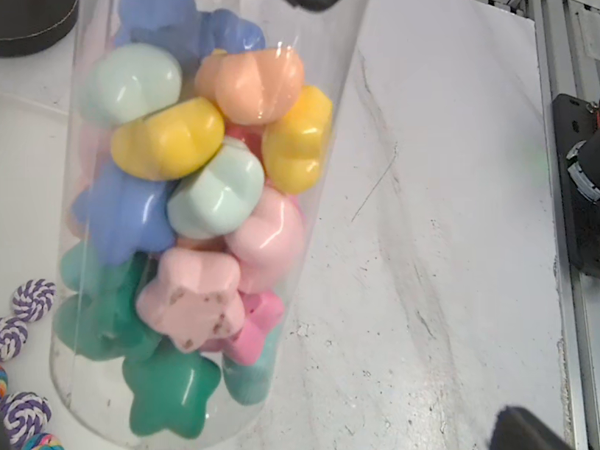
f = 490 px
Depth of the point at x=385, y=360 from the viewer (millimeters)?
355 mm.
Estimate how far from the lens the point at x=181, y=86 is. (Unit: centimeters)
10.0 cm.
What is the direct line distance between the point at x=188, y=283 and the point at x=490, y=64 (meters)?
0.524 m.
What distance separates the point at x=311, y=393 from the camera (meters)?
0.330 m.
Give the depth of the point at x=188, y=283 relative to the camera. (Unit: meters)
0.111 m.
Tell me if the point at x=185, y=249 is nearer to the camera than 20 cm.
Yes.
